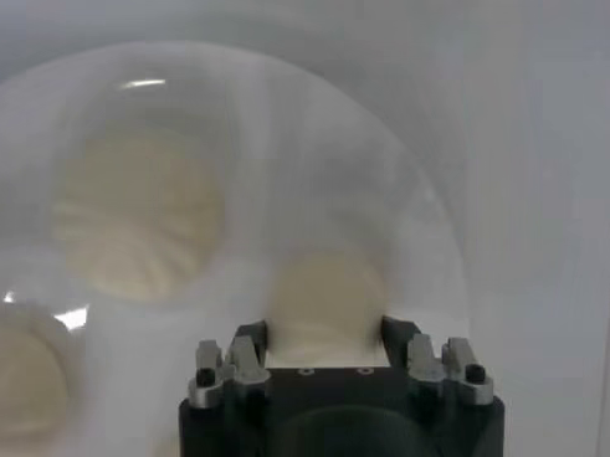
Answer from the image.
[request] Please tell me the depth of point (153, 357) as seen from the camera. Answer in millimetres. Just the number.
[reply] 230
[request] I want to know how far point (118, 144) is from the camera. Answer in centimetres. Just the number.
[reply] 21.1
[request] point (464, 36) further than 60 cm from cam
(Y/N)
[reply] N
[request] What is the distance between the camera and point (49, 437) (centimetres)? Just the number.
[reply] 20.7
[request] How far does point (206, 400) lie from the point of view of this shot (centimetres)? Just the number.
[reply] 14.3
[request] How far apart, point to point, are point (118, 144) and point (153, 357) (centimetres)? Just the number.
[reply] 11.7
